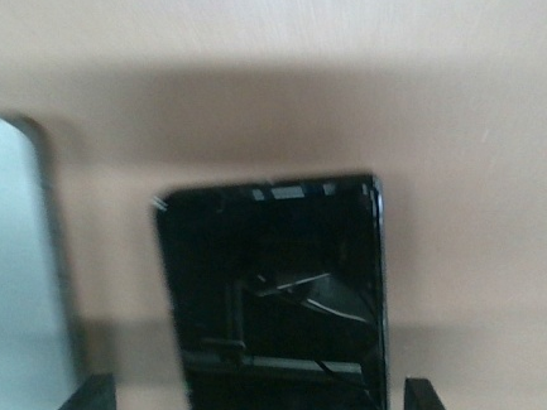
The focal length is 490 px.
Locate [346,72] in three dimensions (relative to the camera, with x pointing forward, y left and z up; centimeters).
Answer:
(14.4, -2.2, 3.9)

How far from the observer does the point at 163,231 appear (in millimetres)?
149

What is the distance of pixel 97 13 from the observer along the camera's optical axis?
0.470ft

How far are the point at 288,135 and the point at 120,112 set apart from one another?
2.03 inches

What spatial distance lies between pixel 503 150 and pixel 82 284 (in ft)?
0.48

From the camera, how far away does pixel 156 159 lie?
155 mm

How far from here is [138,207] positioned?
0.526 feet

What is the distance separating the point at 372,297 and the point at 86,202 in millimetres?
96

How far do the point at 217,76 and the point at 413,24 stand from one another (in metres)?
0.06

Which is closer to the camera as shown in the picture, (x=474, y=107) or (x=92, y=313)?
(x=474, y=107)

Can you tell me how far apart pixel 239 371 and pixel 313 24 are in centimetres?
11.1

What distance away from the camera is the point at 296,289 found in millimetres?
150

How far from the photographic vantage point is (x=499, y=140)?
147mm

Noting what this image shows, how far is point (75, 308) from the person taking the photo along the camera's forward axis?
0.566ft

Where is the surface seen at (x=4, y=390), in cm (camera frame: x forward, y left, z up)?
(17.5, 9.5, -6.6)

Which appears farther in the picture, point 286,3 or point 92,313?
point 92,313

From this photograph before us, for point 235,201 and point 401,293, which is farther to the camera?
point 401,293

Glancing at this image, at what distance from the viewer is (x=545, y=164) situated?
14.8 centimetres

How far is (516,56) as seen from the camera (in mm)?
139

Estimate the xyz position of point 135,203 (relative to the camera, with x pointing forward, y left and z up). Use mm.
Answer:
(160, 44, 0)

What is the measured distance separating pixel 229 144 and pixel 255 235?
1.17 inches
